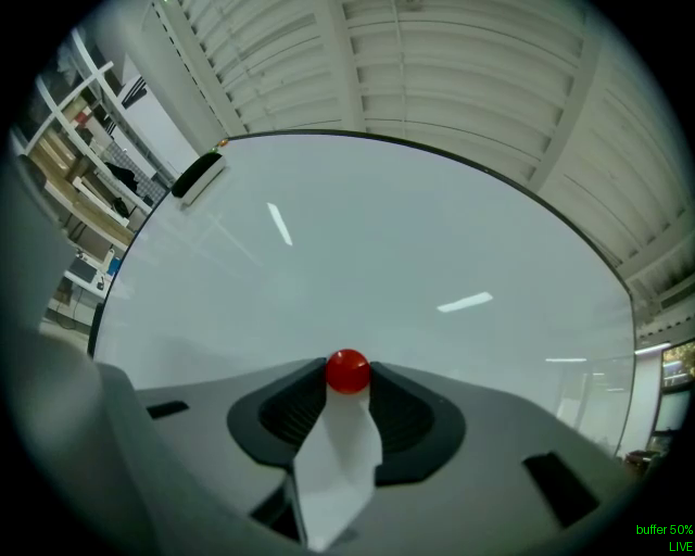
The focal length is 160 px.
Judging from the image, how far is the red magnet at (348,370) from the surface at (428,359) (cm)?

approximately 6 centimeters

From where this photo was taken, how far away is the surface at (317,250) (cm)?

approximately 15 centimeters

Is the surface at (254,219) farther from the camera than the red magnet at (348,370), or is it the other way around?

the surface at (254,219)

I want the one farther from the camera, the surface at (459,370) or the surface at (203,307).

the surface at (203,307)

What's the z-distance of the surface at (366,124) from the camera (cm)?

approximately 110 centimeters

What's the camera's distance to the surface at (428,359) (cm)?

approximately 10 centimeters

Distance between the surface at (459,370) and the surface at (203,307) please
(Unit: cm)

approximately 24 centimeters

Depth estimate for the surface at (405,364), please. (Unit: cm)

approximately 11 centimeters

